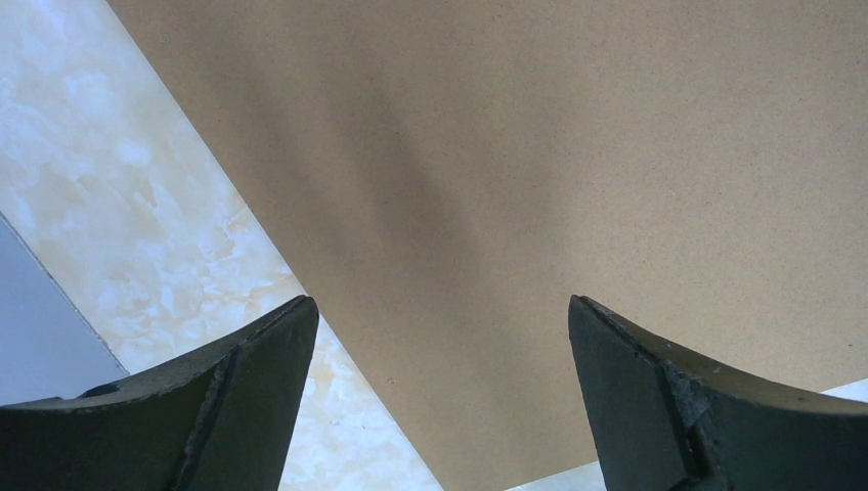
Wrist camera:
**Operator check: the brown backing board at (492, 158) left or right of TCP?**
right

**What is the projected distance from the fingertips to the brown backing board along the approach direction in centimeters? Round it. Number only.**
8

